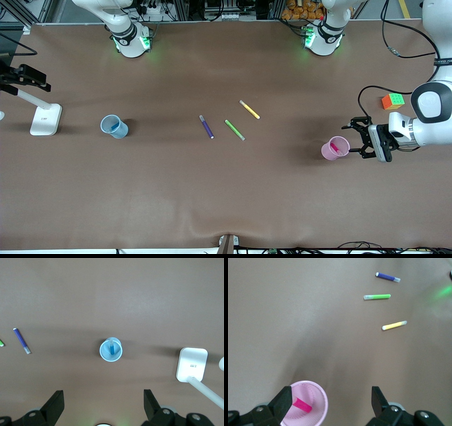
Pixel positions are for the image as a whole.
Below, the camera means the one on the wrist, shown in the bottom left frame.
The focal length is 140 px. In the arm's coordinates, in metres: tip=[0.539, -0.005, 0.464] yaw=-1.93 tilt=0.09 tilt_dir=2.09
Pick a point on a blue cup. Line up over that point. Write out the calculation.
Blue cup: pixel (105, 354)
Spot straight below the gripper: (115, 336)
Offset right in the image ≈ -0.041 m
Offset up in the image ≈ -0.072 m
Image right, in the arm's axes = (cos(yaw), sin(yaw)) = (cos(-1.93), sin(-1.93)) = (-0.352, -0.936)
Image up, in the arm's axes = (-sin(yaw), cos(yaw)) = (0.936, -0.352)
Move = offset right * image right + offset up * image up = -0.041 * (-0.352, -0.936) + (-0.072) * (0.936, -0.352) = (-0.053, 0.064) m
Goal = tip + move = (0.539, -0.005) + (-0.053, 0.064) = (0.486, 0.059) m
Distance to move = sqrt((-0.053)^2 + 0.064^2) = 0.083 m
Already lined up (within 0.02 m)? 0.083 >= 0.02, so no
